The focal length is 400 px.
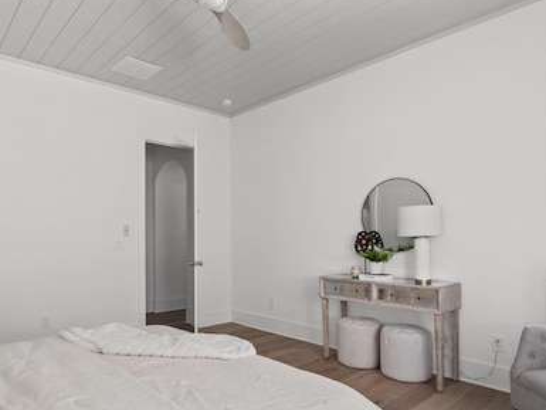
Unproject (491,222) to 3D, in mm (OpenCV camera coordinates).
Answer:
(1627, 144, 3166)

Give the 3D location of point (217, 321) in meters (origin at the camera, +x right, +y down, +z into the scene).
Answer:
(-0.72, 1.50, 4.96)

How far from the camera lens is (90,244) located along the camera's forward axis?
12.6ft

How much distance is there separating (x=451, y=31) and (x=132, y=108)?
3092 millimetres

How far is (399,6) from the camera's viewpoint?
2.99 meters

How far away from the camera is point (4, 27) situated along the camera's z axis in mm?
2977

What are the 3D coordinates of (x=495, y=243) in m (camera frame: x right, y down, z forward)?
(1.65, 0.30, 3.14)

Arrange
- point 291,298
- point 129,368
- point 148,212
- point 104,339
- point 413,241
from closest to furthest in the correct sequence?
1. point 129,368
2. point 104,339
3. point 413,241
4. point 291,298
5. point 148,212

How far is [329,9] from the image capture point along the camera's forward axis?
9.70 feet

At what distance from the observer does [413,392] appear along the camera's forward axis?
2916 millimetres

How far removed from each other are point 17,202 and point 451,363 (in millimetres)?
3928

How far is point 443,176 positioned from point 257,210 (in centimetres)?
219

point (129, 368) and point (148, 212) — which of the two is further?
point (148, 212)

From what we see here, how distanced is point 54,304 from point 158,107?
2.41 m

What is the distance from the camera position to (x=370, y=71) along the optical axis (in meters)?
3.93

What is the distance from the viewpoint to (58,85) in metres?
3.77

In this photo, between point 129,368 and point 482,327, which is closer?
point 129,368

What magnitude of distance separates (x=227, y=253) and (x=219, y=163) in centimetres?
117

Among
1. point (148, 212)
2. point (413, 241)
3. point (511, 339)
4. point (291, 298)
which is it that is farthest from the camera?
point (148, 212)

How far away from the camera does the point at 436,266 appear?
342 cm

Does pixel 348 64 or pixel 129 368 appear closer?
pixel 129 368

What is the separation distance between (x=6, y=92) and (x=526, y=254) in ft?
14.4

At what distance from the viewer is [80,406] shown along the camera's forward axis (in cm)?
130
